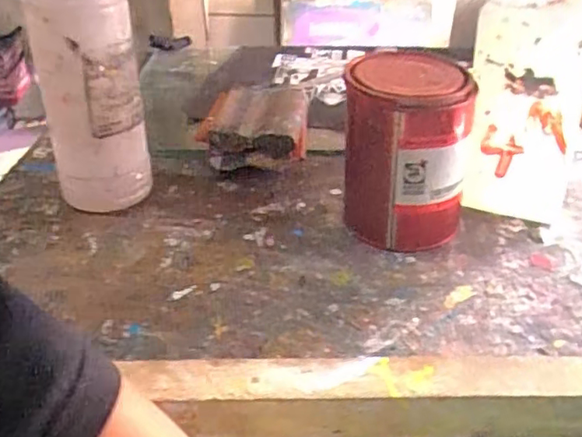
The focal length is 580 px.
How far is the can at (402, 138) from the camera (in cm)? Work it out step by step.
Opposite edges: (411, 51), (411, 252)
Real size: about 17.6 cm
Apparent size = 252 - 51 = 201 px
Distance = focal length * real size / apparent size = 580 * 17.6 / 201 = 50.8 cm
